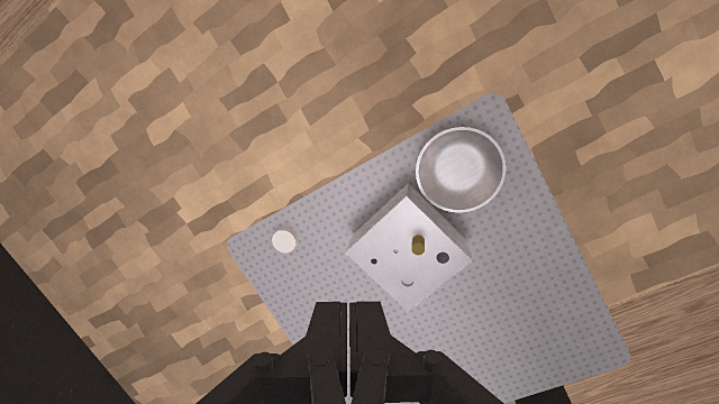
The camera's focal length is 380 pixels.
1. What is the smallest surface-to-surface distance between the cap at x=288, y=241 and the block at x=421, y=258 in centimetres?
7.0
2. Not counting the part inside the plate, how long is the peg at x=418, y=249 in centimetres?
2.1
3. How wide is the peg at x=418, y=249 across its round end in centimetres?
1.3
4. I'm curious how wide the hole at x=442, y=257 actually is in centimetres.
1.3
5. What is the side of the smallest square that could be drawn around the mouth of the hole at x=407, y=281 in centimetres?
1.2
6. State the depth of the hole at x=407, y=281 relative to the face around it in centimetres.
0.5
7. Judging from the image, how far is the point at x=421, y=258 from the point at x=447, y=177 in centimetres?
9.3
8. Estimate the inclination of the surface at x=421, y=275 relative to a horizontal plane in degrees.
0
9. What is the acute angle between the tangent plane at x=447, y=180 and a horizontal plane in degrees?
1
